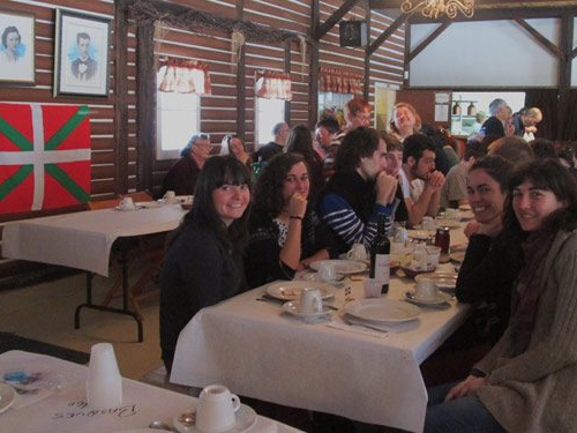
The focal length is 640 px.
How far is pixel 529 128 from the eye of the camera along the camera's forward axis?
10.6 metres

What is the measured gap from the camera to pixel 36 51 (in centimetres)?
552

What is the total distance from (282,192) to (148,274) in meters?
2.38

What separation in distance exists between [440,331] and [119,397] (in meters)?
1.13

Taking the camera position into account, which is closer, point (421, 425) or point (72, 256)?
point (421, 425)

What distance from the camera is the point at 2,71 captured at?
518cm

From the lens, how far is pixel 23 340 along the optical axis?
4.51m

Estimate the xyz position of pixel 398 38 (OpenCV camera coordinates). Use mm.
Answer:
(2249, -3625, 13040)

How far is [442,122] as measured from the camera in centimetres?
1228

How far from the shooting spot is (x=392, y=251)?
352 centimetres

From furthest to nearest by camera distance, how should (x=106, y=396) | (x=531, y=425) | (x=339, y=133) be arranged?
(x=339, y=133), (x=531, y=425), (x=106, y=396)

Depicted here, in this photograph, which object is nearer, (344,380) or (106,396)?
(106,396)

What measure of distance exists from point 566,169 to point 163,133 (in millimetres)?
5582

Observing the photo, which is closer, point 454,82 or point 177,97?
point 177,97

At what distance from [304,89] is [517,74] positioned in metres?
4.90

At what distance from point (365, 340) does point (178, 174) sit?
15.5 ft

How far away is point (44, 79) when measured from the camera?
5614mm

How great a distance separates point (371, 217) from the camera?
3770 mm

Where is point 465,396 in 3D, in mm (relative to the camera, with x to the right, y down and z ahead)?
(608, 618, 2190)

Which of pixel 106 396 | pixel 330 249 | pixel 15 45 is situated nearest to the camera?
pixel 106 396

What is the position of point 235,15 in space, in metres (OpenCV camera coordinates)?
(-0.66, -2.53, 8.11)

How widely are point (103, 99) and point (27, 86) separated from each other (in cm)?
91

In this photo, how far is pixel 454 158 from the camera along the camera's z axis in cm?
737
